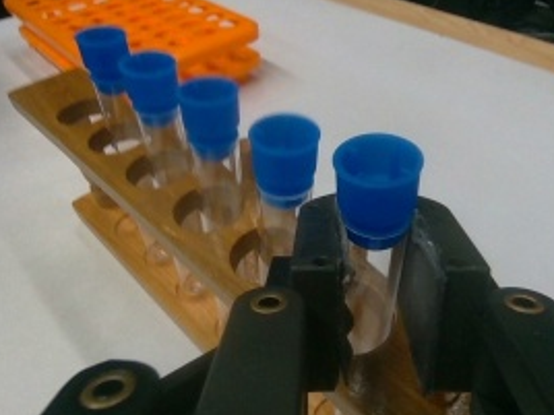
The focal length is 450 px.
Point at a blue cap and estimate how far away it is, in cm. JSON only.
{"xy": [377, 160], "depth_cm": 7.5}
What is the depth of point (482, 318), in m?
0.071
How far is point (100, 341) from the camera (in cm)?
20.7
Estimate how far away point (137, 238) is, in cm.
23.1
